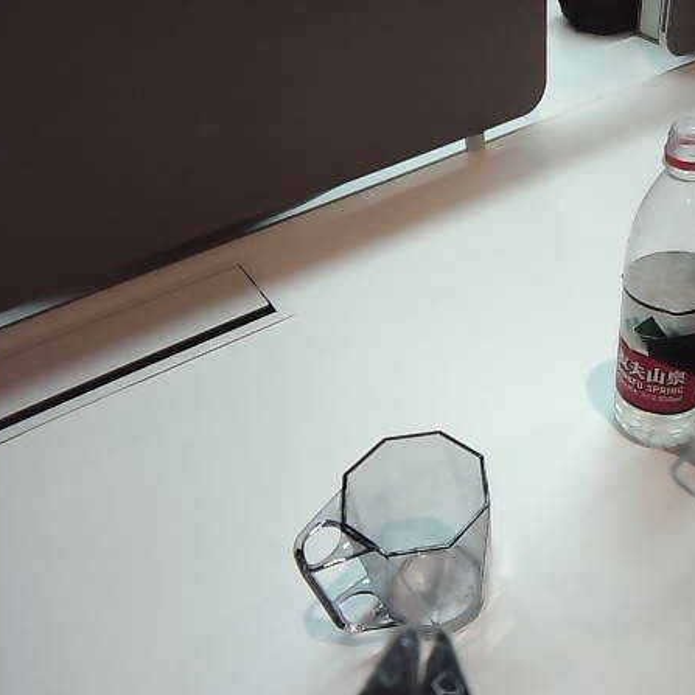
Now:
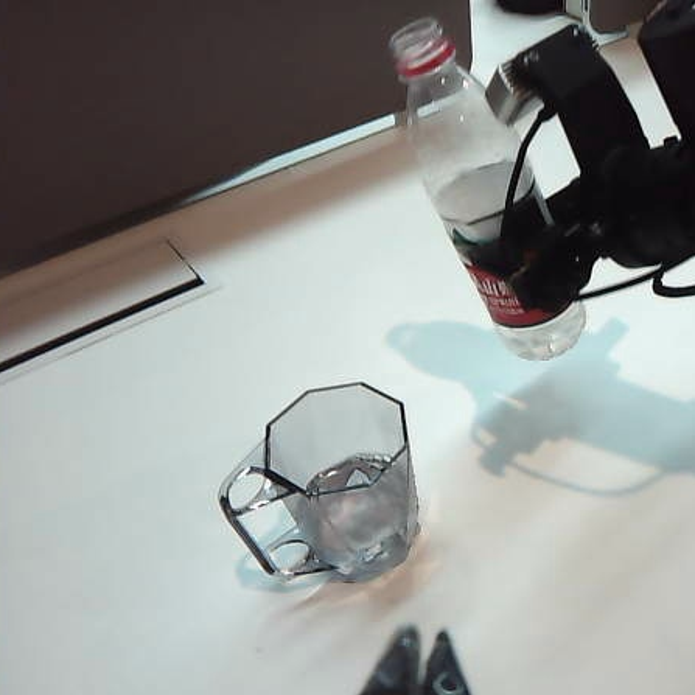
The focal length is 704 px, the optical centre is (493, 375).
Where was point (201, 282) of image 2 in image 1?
[273, 309]
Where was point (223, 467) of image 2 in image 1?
[291, 506]
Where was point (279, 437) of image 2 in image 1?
[354, 488]
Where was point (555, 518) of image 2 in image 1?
[638, 580]
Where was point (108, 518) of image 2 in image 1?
[175, 556]
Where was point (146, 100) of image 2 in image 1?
[225, 126]
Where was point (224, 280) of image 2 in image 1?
[298, 308]
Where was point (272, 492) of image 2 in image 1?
[349, 549]
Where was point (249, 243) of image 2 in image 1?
[320, 270]
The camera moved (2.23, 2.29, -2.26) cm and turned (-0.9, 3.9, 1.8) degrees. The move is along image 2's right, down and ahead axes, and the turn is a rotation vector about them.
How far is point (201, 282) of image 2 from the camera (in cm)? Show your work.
In image 1: (273, 309)
Lens distortion: small
Without the rotation = (273, 309) rotated by (0.9, -3.9, -1.8) degrees = (217, 304)
Parallax in y = 304 - 282 = 22 px
Pixels from centre = 304 - 375 = -71 px
Depth = (focal length × move down - pixels from centre × move ahead) / parallax = (704 × 2.29 - (-71) × (-2.26)) / 22 = (1612.16 - 160.46) / 22 = 1451.7 / 22 = 66.0 cm
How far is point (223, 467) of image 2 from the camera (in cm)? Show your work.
In image 1: (291, 506)
Lens distortion: small
Without the rotation = (291, 506) rotated by (0.9, -3.9, -1.8) degrees = (243, 505)
Parallax in y = 505 - 467 = 38 px
Pixels from centre = 505 - 375 = 130 px
Depth = (focal length × move down - pixels from centre × move ahead) / parallax = (704 × 2.29 - 130 × (-2.26)) / 38 = (1612.16 - (-293.8)) / 38 = 1905.96 / 38 = 50.2 cm
